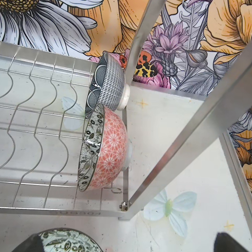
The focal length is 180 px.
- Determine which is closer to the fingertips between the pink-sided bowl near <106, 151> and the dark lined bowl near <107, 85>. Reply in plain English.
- It's the pink-sided bowl.
